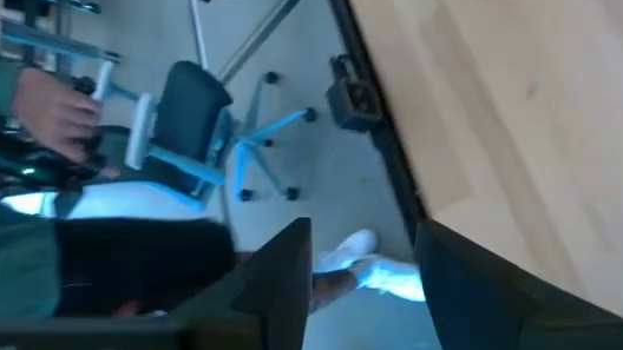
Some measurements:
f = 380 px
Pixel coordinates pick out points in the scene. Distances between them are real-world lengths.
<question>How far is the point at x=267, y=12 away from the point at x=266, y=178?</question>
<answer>About 0.94 metres</answer>
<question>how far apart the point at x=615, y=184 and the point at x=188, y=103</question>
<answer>About 1.55 metres</answer>
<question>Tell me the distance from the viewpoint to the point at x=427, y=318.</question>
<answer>About 1.22 metres</answer>
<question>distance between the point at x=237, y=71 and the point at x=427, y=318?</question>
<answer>About 1.76 metres</answer>
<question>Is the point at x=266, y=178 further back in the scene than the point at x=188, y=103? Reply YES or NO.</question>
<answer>YES</answer>
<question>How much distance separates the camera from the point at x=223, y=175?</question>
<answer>About 1.59 metres</answer>
